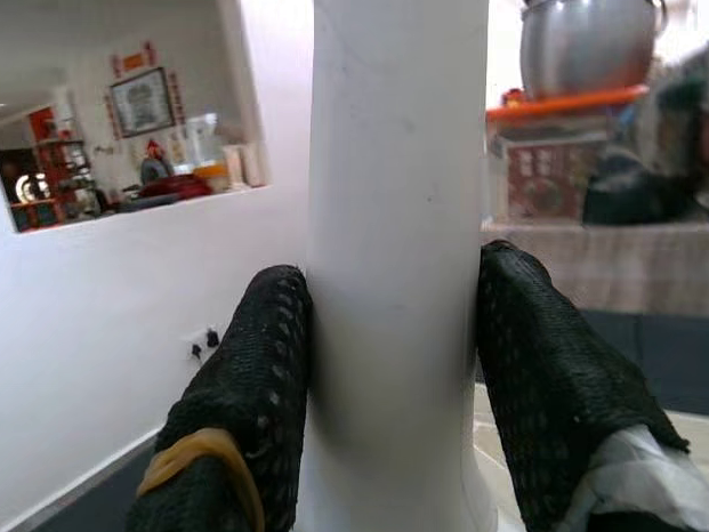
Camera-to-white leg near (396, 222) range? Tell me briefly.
7.6 centimeters, roughly.
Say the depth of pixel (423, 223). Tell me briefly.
Approximately 7.7 centimeters.
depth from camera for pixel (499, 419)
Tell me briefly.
About 7.8 centimeters from the camera.
